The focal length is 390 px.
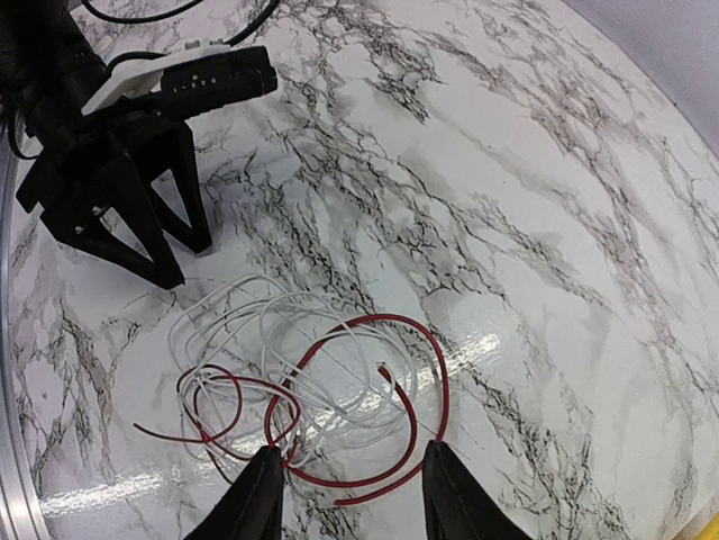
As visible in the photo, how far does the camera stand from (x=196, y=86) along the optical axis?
0.149 m

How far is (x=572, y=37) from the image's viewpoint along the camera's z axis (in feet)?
1.147

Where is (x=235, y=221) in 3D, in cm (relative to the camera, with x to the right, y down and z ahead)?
(-7.9, -3.2, 26.0)

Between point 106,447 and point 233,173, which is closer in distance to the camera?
point 106,447

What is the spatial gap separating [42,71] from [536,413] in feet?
1.118

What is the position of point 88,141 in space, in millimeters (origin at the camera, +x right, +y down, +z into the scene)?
(-130, -62, 155)

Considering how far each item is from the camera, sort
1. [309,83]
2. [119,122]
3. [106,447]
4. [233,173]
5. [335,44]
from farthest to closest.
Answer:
[335,44] → [309,83] → [233,173] → [106,447] → [119,122]

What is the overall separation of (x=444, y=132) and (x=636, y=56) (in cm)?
33.4

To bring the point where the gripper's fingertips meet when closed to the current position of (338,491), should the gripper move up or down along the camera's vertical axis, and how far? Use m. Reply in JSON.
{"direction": "down", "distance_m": 0.073}

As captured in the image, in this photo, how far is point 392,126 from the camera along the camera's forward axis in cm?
28.9

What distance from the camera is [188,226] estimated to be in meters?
0.242

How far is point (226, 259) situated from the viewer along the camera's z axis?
24.8 cm

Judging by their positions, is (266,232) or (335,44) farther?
(335,44)

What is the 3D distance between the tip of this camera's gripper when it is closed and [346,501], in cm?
12.3

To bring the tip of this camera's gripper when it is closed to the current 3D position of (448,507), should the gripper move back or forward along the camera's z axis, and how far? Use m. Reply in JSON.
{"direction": "back", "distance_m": 0.020}

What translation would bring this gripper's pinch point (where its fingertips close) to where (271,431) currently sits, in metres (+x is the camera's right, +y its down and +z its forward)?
(-0.046, 0.042, 0.112)

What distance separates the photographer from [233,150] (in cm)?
28.6

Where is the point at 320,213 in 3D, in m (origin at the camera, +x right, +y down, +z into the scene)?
(-0.020, -0.036, 0.260)

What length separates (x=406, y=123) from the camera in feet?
0.953

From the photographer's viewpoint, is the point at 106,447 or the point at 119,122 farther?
the point at 106,447

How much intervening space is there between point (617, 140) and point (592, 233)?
4.68 inches

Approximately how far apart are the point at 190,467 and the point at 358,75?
1.074ft

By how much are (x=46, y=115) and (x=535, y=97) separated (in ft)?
1.218

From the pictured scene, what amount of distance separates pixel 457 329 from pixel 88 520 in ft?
0.908

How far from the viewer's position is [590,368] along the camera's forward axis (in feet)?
0.695

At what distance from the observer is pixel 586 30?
36.0 centimetres

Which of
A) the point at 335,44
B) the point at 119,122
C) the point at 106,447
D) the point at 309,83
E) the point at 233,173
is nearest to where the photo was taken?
the point at 119,122
